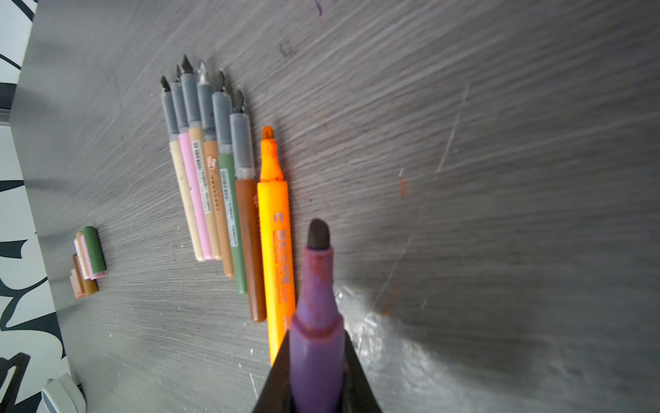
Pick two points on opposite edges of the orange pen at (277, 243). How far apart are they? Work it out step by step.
Real size ≈ 1.5 cm
Opposite edges: (261, 245), (292, 243)
Apparent size = √((292 - 261)² + (245 - 243)²) = 31 px
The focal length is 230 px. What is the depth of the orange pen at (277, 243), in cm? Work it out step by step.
Depth = focal length × real size / apparent size = 230 × 1.5 / 31 = 11.1 cm
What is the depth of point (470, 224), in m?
0.082
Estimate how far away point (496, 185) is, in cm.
7.6
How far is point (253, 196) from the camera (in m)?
0.127
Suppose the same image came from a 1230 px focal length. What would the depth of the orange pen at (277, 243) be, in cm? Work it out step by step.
Depth = focal length × real size / apparent size = 1230 × 1.5 / 31 = 59.5 cm
